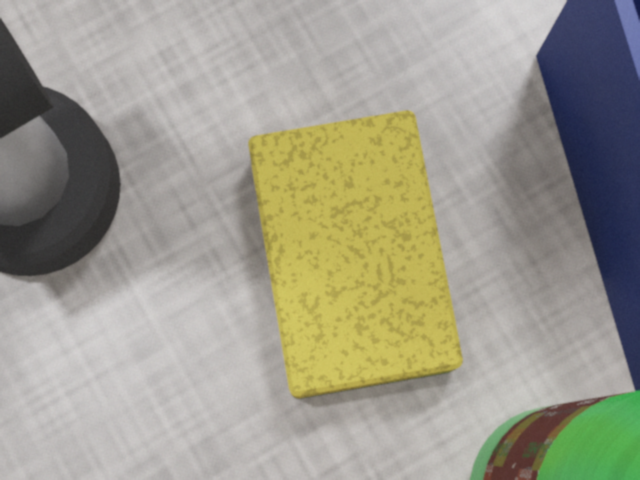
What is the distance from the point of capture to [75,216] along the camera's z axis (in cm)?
48.6

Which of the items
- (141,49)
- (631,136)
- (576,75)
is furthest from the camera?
(141,49)

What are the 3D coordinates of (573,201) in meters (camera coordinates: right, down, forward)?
(0.116, -0.018, 0.524)

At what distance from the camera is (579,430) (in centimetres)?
33.3

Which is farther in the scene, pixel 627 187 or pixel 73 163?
pixel 73 163

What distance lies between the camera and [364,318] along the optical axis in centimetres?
48.1

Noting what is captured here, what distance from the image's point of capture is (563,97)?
0.507 metres

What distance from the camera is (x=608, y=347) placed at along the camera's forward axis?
51.2 centimetres

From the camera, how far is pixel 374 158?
493 millimetres

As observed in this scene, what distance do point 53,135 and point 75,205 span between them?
0.032 m

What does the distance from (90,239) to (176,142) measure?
62 mm

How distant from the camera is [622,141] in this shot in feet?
1.454

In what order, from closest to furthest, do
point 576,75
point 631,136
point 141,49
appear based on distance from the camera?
point 631,136, point 576,75, point 141,49

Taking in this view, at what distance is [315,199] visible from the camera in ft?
1.606

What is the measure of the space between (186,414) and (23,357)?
0.253ft

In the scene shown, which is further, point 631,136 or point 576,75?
point 576,75

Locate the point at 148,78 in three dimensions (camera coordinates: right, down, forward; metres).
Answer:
(-0.080, -0.075, 0.533)

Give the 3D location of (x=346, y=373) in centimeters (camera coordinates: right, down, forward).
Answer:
(1.1, 5.5, 47.7)

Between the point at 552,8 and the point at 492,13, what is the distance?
0.093ft

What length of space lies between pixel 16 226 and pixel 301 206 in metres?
0.121

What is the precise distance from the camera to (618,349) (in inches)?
20.15

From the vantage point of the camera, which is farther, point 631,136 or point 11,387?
point 11,387

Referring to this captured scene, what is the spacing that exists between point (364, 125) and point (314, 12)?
0.247ft
